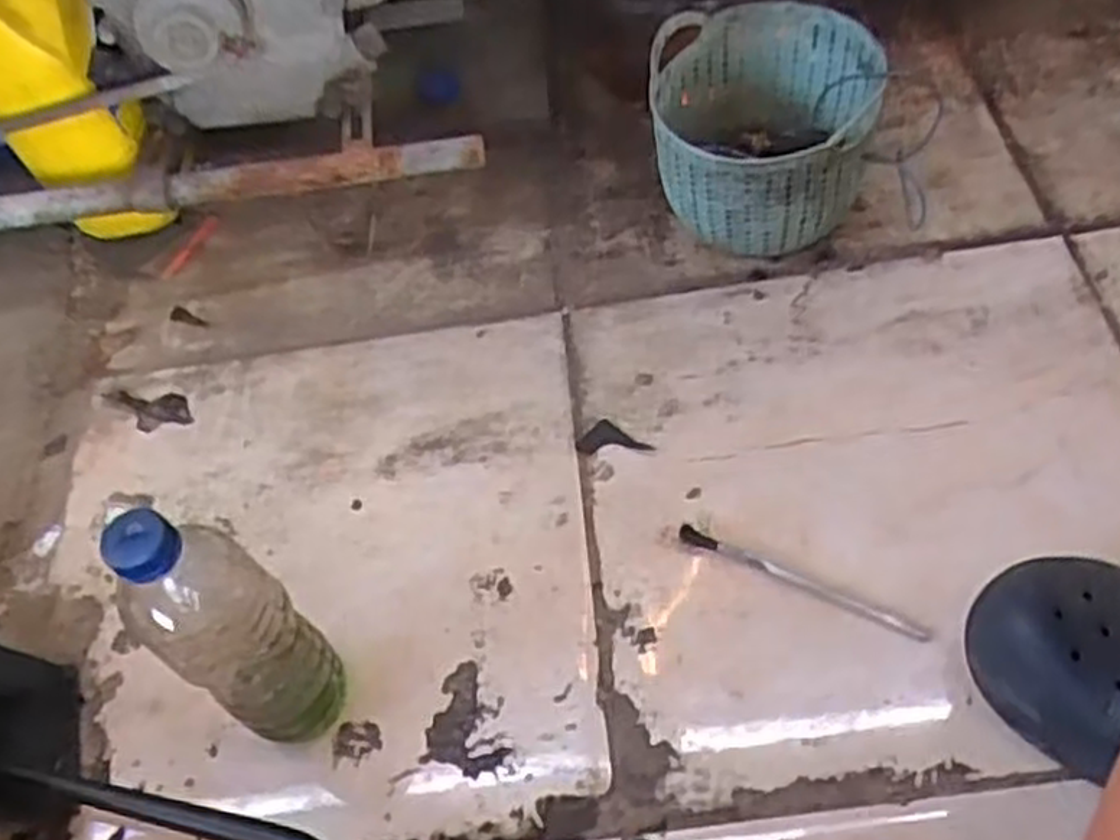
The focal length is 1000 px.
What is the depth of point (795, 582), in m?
0.65
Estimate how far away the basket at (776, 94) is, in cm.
81.2
